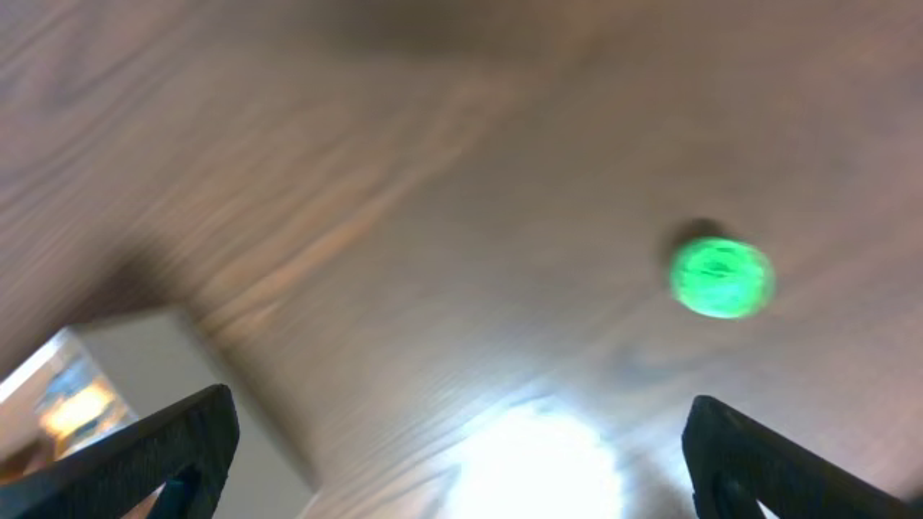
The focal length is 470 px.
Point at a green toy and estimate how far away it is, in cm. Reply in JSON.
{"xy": [723, 280], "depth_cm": 30.1}
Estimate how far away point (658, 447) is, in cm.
33.4
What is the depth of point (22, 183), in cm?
38.2
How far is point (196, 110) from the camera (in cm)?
36.2
